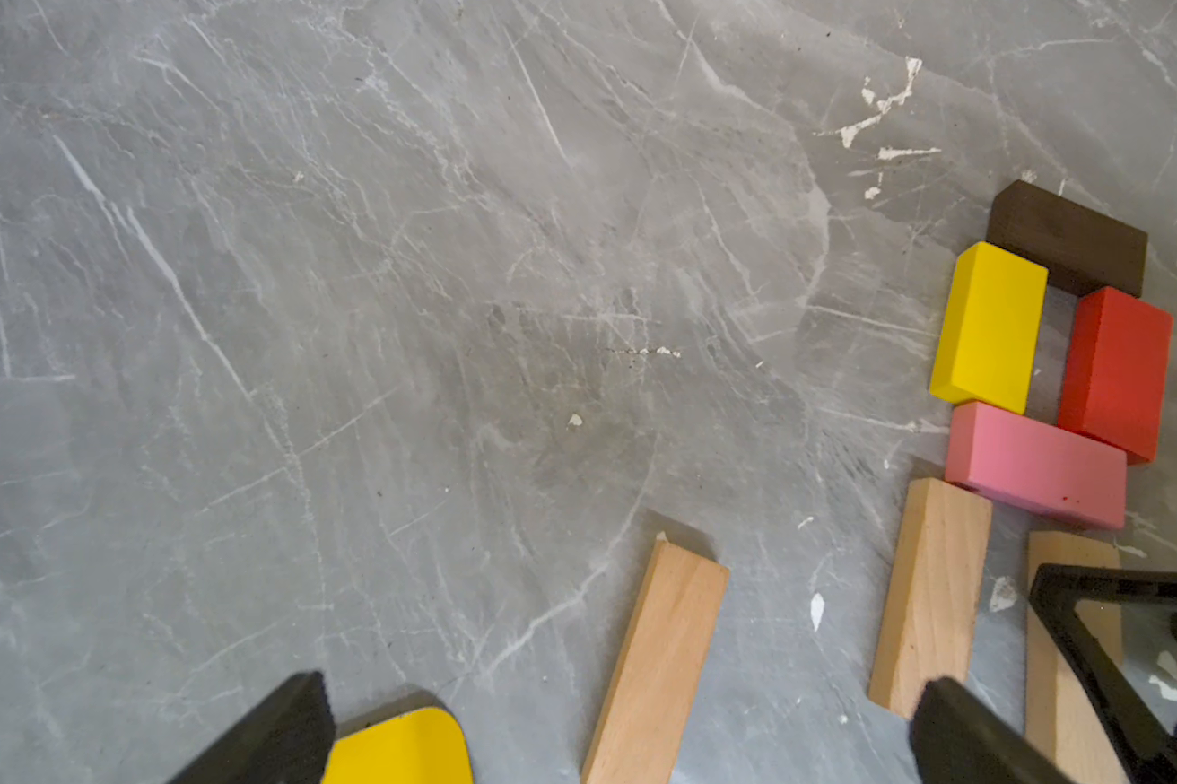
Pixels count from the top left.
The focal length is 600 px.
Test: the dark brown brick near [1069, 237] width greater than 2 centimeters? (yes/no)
Yes.

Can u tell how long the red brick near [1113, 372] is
6.0 centimeters.

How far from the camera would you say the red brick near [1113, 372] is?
23.5 centimeters.

